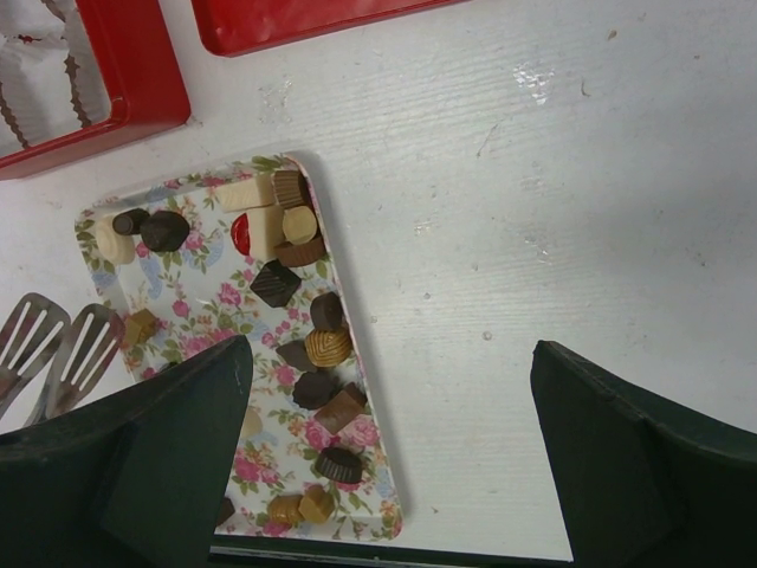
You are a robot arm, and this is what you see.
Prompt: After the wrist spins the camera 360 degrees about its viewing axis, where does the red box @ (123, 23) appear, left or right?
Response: left

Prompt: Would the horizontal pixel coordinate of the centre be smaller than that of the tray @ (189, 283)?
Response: no

